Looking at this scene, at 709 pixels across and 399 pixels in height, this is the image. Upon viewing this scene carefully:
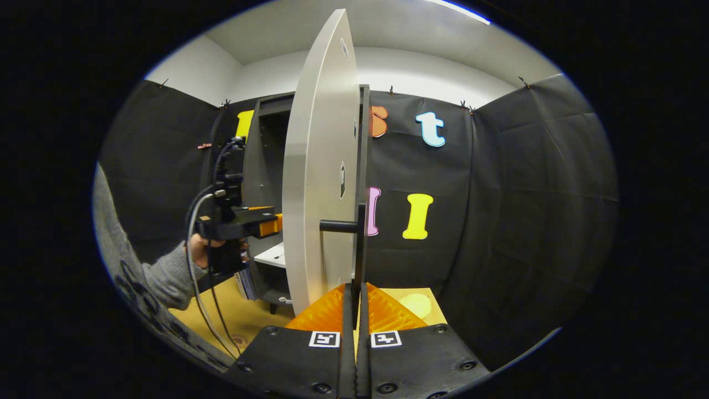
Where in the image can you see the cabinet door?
[320, 183]

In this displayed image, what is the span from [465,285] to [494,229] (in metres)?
0.37

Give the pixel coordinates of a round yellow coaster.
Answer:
(416, 305)

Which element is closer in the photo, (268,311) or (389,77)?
(268,311)

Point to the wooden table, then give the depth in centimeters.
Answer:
[232,316], 46.0 centimeters

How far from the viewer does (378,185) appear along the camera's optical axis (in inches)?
34.72

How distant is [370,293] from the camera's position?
0.11m

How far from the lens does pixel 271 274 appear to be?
580 millimetres

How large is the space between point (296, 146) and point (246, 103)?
1.31 metres

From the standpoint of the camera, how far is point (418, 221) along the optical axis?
2.861 feet

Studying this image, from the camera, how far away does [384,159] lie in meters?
0.87

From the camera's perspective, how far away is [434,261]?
0.87 metres

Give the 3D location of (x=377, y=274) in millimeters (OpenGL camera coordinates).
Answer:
(120, -441, -895)

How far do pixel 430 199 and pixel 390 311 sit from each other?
0.87 m

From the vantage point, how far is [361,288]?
11.8 centimetres

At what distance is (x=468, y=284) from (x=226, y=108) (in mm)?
2023

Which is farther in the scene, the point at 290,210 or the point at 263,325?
the point at 263,325

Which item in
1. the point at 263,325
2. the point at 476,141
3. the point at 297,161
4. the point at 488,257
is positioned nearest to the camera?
the point at 297,161

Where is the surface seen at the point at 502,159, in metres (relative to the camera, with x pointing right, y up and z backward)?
(0.737, 0.249, -0.632)

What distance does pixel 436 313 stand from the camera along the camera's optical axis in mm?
512
